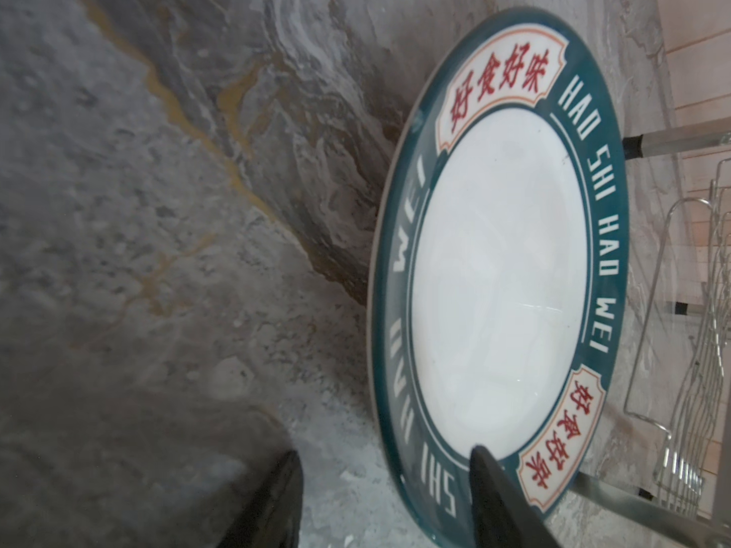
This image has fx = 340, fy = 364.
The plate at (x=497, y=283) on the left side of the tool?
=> nope
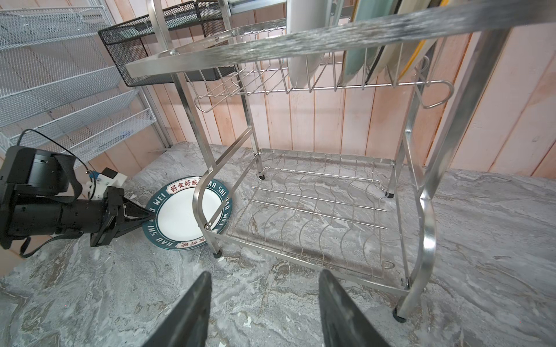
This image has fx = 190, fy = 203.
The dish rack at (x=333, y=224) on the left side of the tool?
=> nope
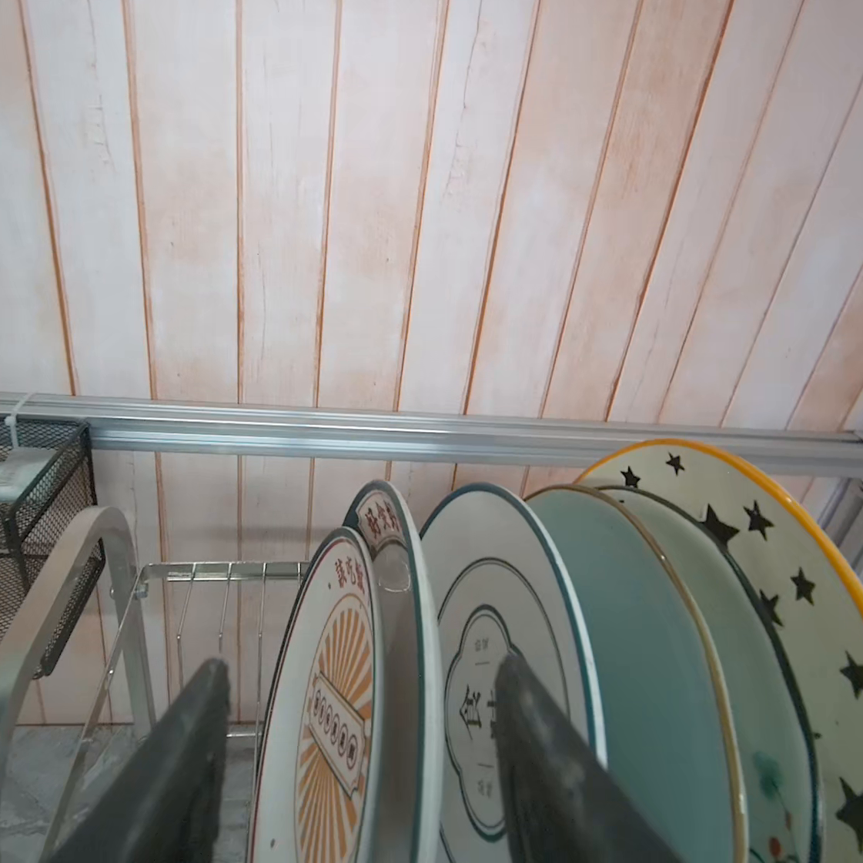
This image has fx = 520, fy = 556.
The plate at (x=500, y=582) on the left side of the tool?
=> nope
